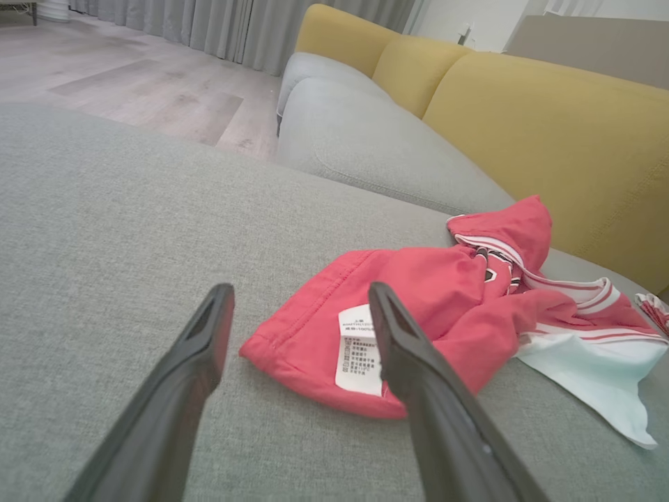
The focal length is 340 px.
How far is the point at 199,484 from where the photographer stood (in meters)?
0.13

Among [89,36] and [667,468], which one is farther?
[89,36]

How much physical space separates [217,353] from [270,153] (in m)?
1.58

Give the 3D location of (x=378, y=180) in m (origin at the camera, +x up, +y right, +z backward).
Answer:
(0.131, 0.081, -0.660)

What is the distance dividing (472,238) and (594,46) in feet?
4.45

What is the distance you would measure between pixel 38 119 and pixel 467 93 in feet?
4.50

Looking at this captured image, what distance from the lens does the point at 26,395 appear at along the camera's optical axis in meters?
0.13

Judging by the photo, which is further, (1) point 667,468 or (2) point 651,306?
(2) point 651,306

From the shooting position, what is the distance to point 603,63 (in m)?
1.20

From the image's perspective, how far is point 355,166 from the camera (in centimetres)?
66.2

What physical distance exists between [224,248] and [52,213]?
0.12 meters

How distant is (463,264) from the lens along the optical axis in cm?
29.3

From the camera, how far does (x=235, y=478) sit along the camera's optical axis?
0.464 ft

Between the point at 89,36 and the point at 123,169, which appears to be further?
the point at 89,36

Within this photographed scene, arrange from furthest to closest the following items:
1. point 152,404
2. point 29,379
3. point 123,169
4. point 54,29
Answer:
point 54,29 > point 123,169 > point 29,379 > point 152,404

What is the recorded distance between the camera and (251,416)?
0.16 meters

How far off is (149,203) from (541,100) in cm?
107.2

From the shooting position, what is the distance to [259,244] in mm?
267

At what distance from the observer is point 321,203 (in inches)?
14.58

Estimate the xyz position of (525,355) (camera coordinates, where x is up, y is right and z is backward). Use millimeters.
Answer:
(-81, 146, -271)

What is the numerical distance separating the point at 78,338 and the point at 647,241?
96.3 cm

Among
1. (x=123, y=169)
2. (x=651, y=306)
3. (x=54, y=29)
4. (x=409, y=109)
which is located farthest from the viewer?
(x=54, y=29)

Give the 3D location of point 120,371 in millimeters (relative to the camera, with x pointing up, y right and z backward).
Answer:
(-59, -105, -154)
